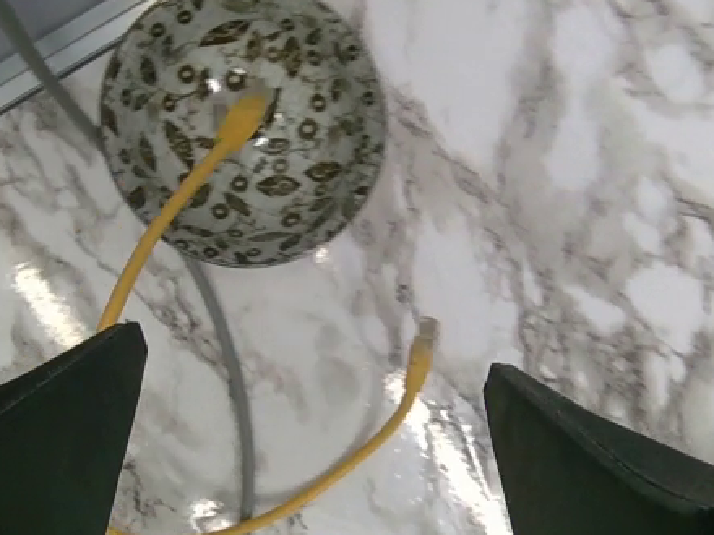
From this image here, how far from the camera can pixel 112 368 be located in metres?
0.137

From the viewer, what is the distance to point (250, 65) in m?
0.297

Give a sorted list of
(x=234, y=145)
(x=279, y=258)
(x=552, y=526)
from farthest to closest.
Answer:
(x=234, y=145)
(x=279, y=258)
(x=552, y=526)

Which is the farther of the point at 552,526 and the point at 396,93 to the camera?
the point at 396,93

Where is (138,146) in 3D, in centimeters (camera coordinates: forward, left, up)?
(27.6, 9.5, 5.3)

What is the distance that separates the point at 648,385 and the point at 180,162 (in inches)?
11.08

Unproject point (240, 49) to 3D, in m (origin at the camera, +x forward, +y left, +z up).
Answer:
(0.293, 0.053, 0.099)

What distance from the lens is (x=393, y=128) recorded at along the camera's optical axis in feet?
1.080

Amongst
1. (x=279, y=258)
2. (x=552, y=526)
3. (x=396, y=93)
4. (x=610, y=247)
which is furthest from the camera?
(x=610, y=247)

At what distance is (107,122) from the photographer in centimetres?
25.5

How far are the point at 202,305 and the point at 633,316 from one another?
0.776 ft

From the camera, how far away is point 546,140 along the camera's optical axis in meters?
0.344

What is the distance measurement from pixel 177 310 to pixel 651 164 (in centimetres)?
26.6

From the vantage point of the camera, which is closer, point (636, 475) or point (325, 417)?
point (636, 475)

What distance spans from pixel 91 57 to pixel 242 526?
0.247m

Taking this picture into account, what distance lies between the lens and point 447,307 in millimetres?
340

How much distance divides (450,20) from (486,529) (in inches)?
10.81

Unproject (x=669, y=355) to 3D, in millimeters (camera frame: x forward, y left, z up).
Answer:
(364, -178, -51)

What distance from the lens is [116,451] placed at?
13.6 centimetres

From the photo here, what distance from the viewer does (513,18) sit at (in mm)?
337

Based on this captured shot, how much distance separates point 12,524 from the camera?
0.091 meters

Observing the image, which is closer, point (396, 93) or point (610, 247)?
point (396, 93)

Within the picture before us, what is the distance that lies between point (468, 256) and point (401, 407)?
0.088 metres
